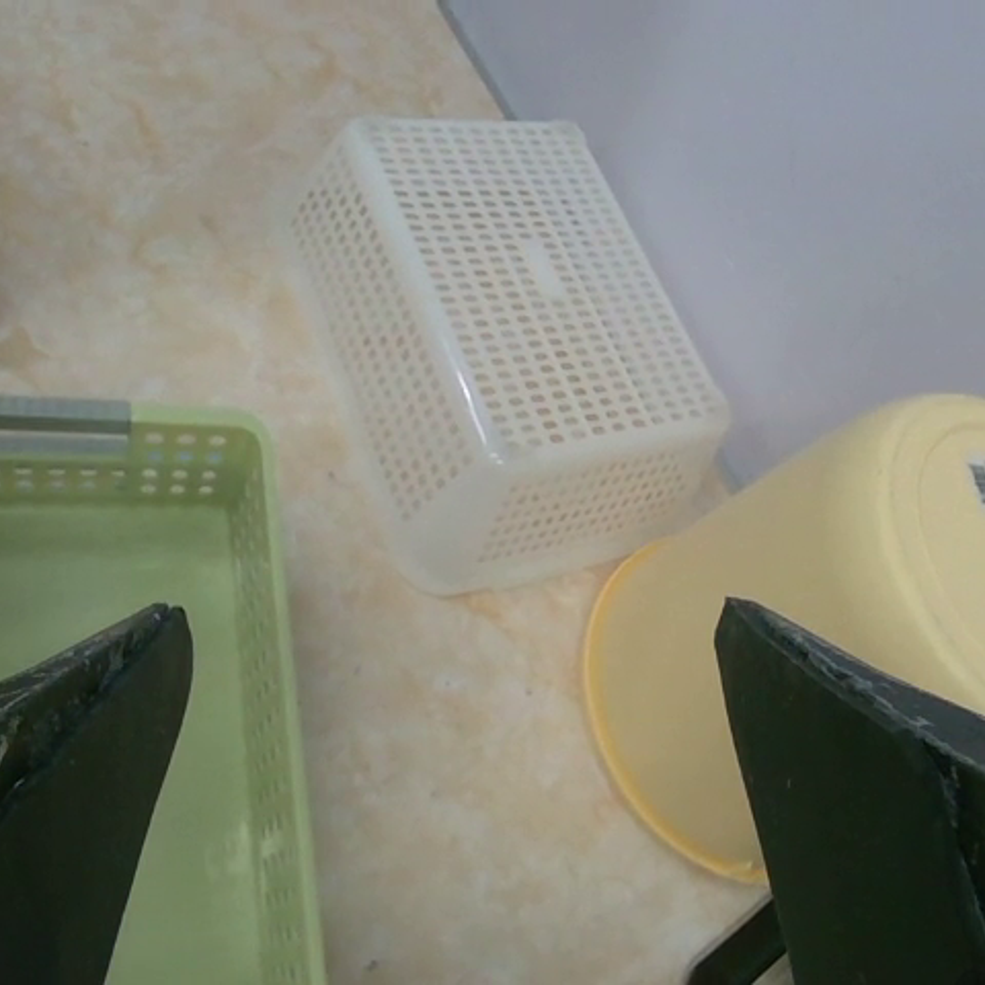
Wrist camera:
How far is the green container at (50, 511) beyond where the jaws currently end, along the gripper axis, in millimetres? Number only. 219
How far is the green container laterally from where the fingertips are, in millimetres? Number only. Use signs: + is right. -223
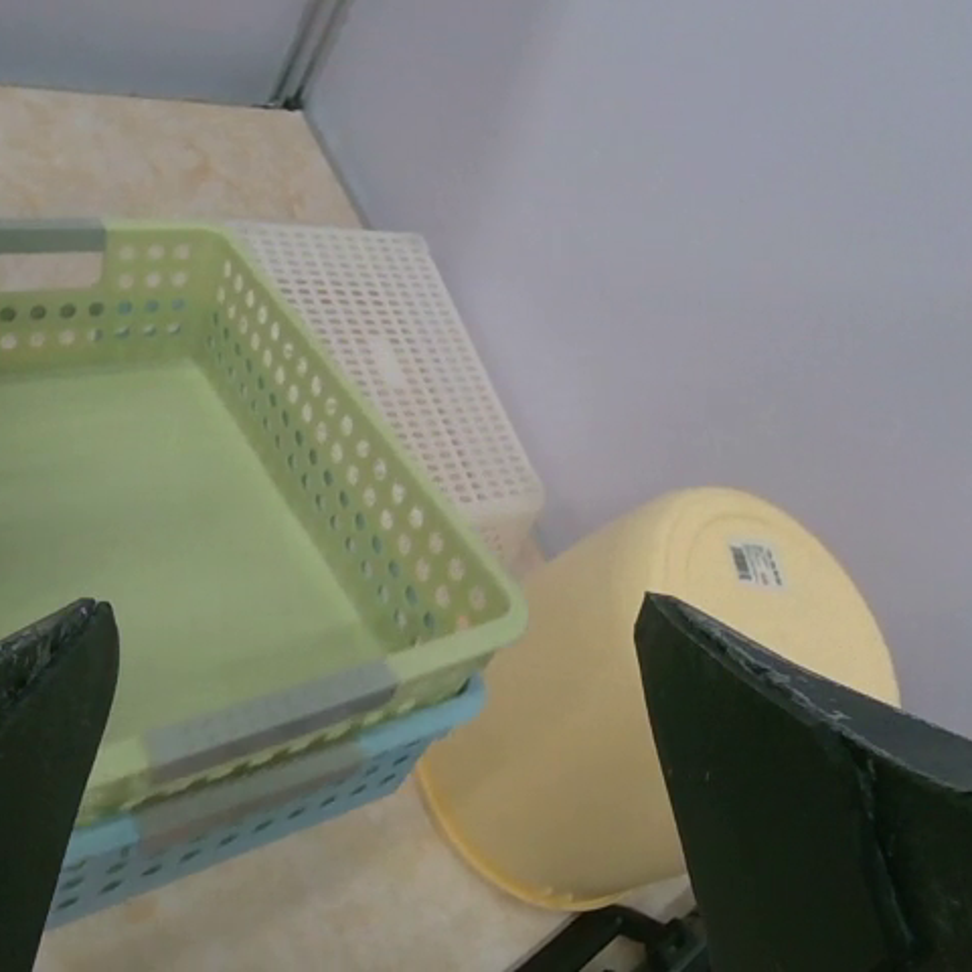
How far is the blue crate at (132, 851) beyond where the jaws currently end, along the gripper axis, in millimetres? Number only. 7
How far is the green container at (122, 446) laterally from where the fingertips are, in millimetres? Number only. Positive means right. -137
